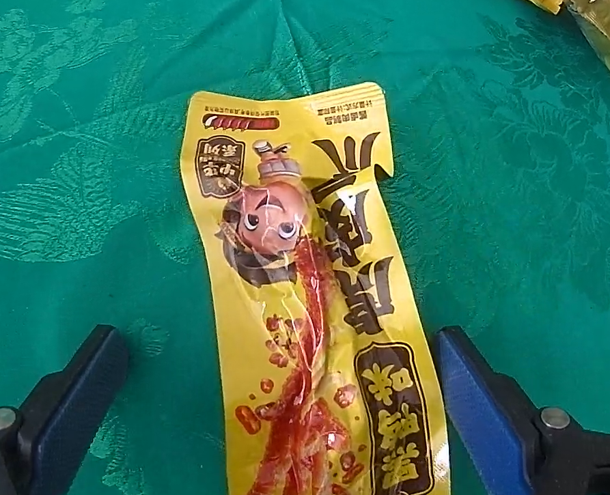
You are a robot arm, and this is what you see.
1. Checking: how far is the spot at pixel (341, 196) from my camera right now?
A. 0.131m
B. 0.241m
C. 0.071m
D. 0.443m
A
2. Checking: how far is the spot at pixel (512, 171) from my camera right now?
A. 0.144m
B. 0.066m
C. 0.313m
A
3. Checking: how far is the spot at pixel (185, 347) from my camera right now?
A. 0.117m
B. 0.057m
A
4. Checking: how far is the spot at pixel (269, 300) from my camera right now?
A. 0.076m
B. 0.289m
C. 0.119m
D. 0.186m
C
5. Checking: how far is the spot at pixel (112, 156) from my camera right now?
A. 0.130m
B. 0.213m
A
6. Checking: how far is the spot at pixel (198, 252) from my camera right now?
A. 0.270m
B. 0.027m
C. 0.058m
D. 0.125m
D
